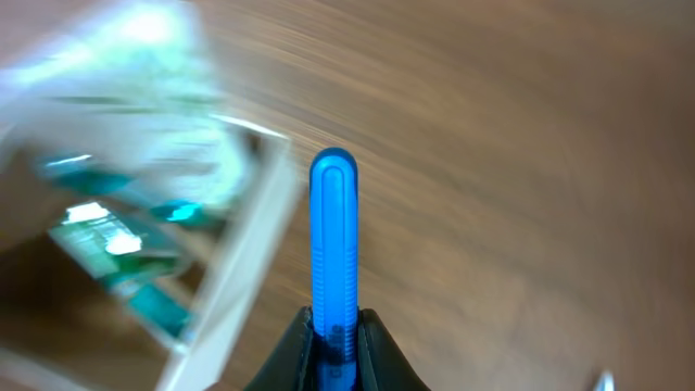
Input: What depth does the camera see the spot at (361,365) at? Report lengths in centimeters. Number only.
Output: 7.4
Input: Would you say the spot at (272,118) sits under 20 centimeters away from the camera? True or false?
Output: false
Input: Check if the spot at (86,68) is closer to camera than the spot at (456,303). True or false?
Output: false
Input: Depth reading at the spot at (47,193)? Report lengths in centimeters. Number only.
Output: 32.9
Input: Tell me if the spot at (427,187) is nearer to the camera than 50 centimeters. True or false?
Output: true
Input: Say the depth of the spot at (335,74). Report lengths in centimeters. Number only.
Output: 35.6
